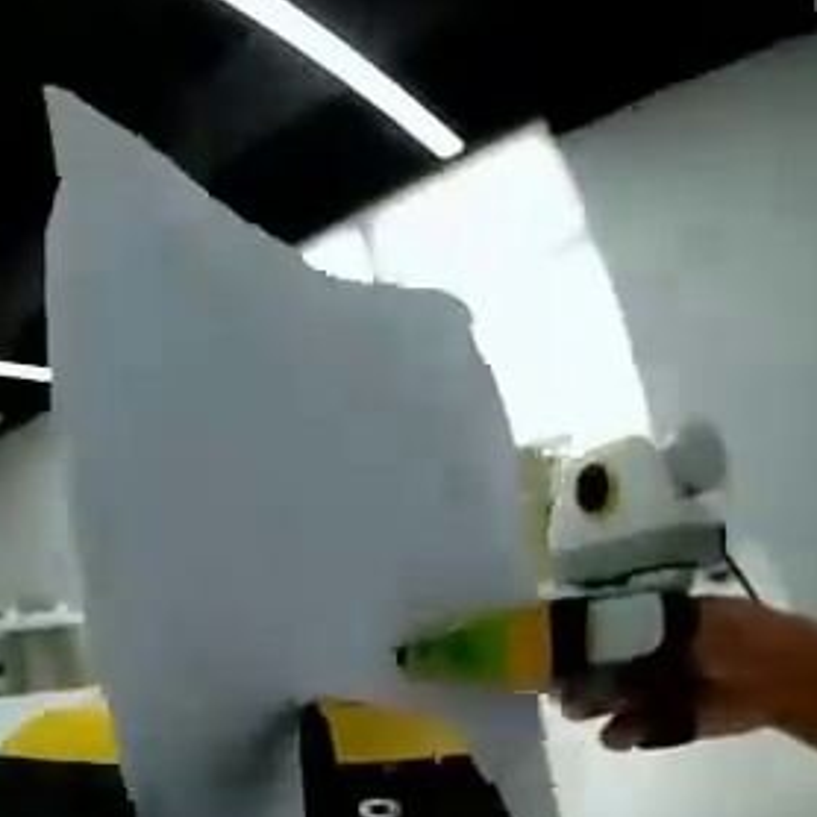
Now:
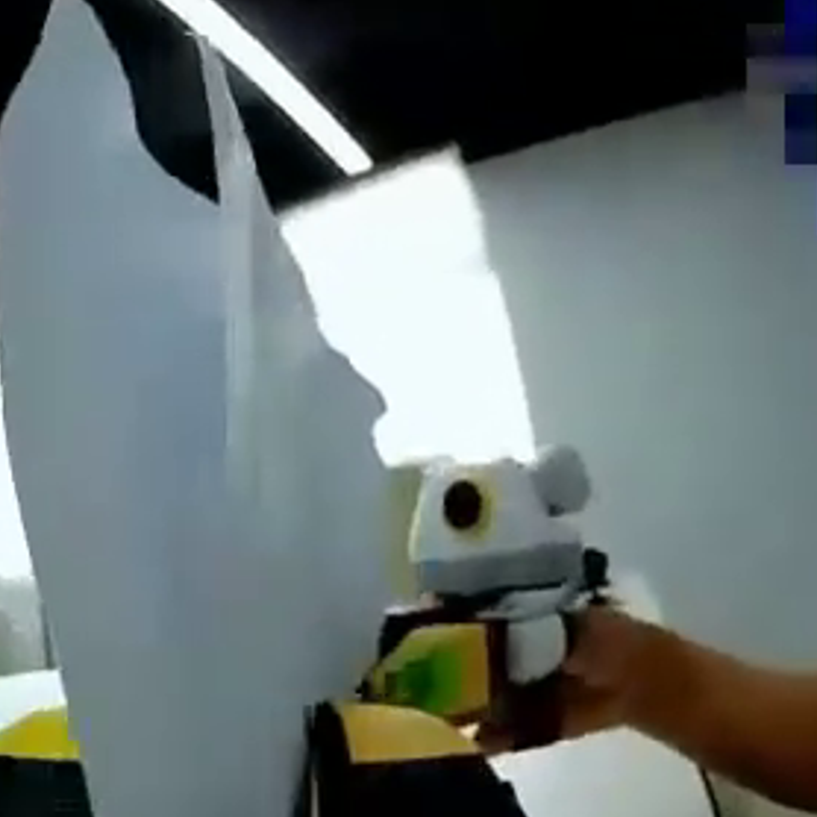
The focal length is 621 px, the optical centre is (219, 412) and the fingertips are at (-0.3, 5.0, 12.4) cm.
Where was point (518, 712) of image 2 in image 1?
[650, 702]
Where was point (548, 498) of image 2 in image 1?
[681, 477]
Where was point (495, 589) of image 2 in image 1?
[627, 572]
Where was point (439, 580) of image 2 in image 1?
[572, 566]
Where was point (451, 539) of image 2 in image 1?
[583, 524]
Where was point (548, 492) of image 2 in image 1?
[681, 471]
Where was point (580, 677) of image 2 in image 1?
[700, 662]
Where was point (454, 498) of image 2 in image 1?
[584, 482]
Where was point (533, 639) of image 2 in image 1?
[617, 618]
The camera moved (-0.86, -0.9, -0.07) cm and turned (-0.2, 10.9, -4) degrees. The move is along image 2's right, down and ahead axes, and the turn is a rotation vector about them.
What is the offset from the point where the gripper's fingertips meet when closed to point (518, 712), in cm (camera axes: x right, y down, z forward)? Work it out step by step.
Match in image 1: (650, 702)
Lens distortion: too large to triangulate
Estimated depth ~ 24.7 cm
Right of the camera ~ 14.3 cm
Down from the camera ~ 14.3 cm
From the fingertips = (right, down, depth) - fingertips = (14.3, 14.3, 24.7) - (-0.3, 5.0, 12.4) = (14.6, 9.3, 12.3) cm
Between the fingers? no
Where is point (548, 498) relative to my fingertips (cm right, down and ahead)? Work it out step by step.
Match in image 1: (681, 477)
Lens distortion: too large to triangulate
Estimated depth ~ 26.0 cm
Right of the camera ~ 15.4 cm
Down from the camera ~ 4.0 cm
From the fingertips = (right, down, depth) - fingertips = (15.4, 4.0, 26.0) - (-0.3, 5.0, 12.4) = (15.7, -1.0, 13.6) cm
Between the fingers? no
